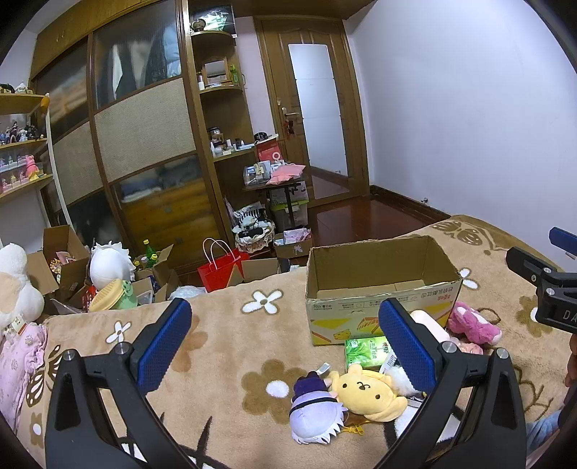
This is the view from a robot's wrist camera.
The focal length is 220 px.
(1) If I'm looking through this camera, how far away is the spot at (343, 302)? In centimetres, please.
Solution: 27.6cm
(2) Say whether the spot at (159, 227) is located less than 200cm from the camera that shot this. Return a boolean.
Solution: true
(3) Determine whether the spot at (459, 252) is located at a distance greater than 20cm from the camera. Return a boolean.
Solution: true
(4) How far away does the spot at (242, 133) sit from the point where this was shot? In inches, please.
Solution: 55.2in
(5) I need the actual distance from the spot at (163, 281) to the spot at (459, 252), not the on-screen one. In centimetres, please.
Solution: 123.1cm
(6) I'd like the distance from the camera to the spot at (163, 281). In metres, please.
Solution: 1.015m
